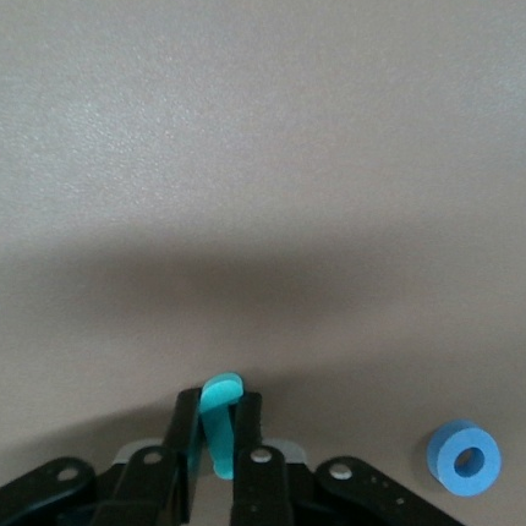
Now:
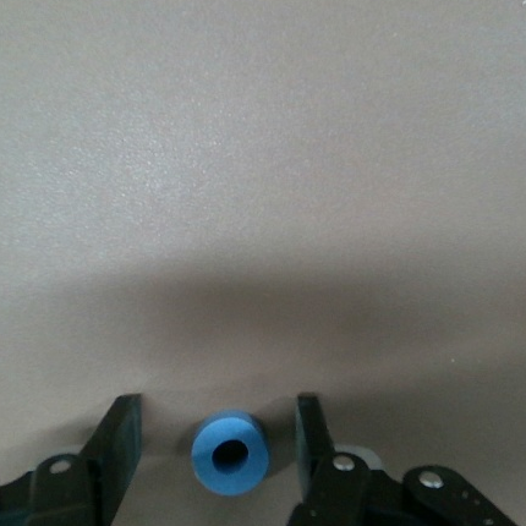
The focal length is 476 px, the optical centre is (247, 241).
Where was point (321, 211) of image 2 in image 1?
out of view
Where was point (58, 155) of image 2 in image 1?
[317, 184]
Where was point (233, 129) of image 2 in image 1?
[473, 164]
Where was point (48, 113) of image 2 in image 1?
[310, 143]
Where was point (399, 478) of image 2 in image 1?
on the gripper
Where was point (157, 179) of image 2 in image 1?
[405, 209]
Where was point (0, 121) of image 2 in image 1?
[265, 149]
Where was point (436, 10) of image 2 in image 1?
out of view
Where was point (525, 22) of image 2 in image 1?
out of view
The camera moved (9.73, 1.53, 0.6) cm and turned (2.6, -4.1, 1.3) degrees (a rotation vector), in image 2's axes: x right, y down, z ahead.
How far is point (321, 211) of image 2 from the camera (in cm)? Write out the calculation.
In image 1: out of view, so can't triangulate
Depth ≈ 16.1 cm
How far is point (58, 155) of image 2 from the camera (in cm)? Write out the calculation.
In image 1: (317, 184)
Lens distortion: small
With the camera's turn undone = (317, 184) rotated by (-2.6, 4.1, -1.3) degrees = (351, 203)
Disparity in x = 351 - 58 = 293 px
Pixels from centre = 351 - 247 = 104 px
Depth = (focal length * move right - pixels from centre * move ahead) / disparity = (476 * 9.73 - 104 * 0.6) / 293 = (4631.48 - 62.4) / 293 = 4569.08 / 293 = 15.6 cm
